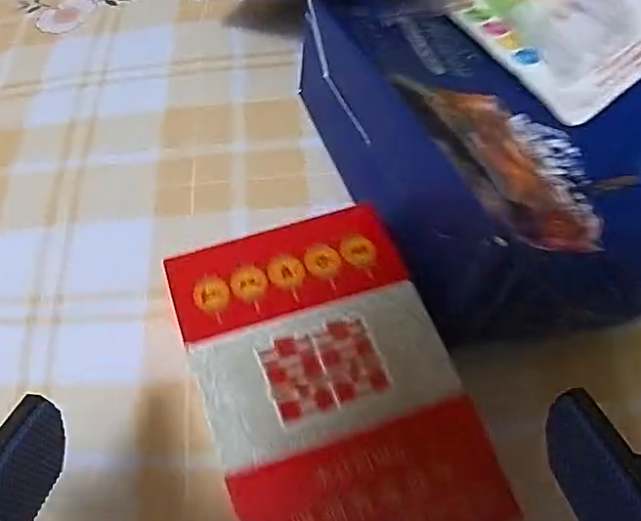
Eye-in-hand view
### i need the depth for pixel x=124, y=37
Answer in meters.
0.236 m

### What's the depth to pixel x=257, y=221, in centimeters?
18.2 cm

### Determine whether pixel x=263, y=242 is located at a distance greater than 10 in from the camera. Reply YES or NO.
NO

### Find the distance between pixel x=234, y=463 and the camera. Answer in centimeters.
12.0 cm

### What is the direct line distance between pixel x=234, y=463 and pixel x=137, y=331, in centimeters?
5.9 cm

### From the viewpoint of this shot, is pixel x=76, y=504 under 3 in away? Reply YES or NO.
NO

